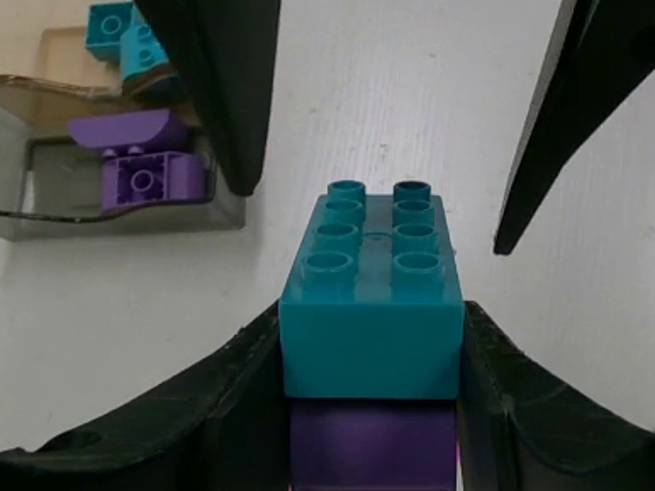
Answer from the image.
Q: Which lies at a shorter distance from the camera: the surface at (265, 250) or the surface at (275, 345)?
A: The surface at (275, 345).
Q: Which is closest to the camera between the surface at (224, 395) and the surface at (531, 160)?
A: The surface at (224, 395).
Q: How far apart are the surface at (275, 345) and the surface at (314, 260) in real space, point to point?
A: About 1.8 centimetres.
Q: I need to know if the surface at (448, 243) is closer than 20 centimetres to the camera. (Y/N)
A: Y.
Q: What's the length of the vector from the surface at (531, 160) to the surface at (448, 243)?
A: About 2.5 centimetres.
